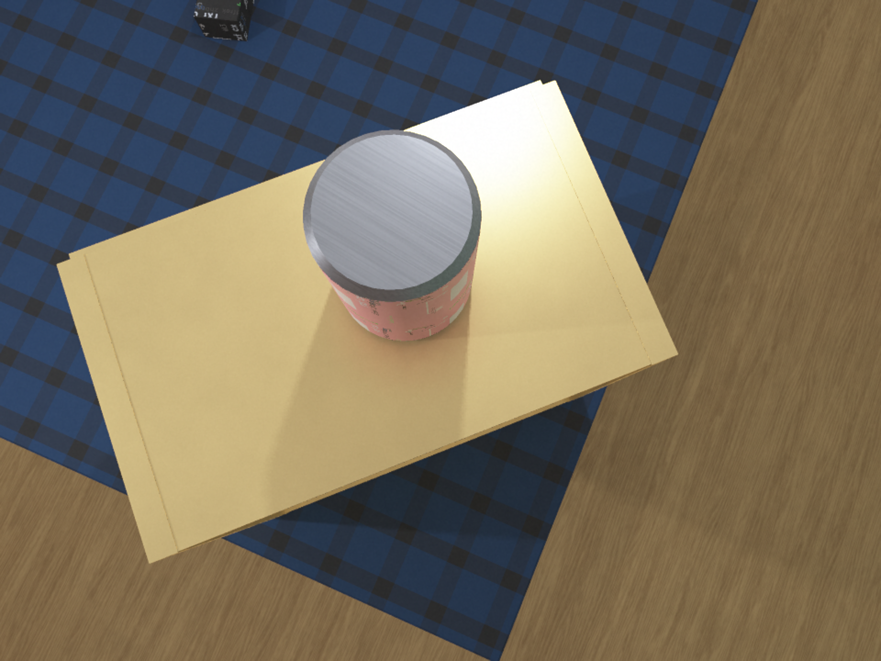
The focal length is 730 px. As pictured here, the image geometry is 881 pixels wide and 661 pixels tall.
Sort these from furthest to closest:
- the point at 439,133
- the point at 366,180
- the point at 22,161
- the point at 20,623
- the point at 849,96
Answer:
the point at 849,96 → the point at 20,623 → the point at 22,161 → the point at 439,133 → the point at 366,180

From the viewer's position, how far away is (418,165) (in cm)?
30.1

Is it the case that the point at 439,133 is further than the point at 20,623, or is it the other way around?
the point at 20,623

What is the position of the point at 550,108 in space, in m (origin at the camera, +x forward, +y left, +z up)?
(0.423, -0.063, 0.128)

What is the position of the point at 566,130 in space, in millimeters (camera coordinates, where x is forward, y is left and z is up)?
(420, -72, 115)

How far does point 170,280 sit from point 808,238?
150.2cm

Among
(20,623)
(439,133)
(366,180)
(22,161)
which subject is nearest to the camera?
(366,180)

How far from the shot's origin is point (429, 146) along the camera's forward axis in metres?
0.303

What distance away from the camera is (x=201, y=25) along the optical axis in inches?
28.08

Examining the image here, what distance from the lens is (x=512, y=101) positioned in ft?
1.391

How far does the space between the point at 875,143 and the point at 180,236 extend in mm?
1658

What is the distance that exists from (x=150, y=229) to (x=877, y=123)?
169.1 centimetres

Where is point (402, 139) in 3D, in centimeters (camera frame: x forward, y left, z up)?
(30.3, 1.6, 7.9)

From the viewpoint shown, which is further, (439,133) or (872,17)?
(872,17)

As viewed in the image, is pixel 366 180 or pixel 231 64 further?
pixel 231 64

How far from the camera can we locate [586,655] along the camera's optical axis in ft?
4.679

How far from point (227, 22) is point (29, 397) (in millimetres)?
399

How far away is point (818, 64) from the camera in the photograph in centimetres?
163.5

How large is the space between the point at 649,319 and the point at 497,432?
11.42 inches

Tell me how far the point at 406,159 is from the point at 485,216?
0.117 metres

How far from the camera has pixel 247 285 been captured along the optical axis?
0.406 metres

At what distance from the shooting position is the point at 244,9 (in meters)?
0.715

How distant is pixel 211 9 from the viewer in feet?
2.298
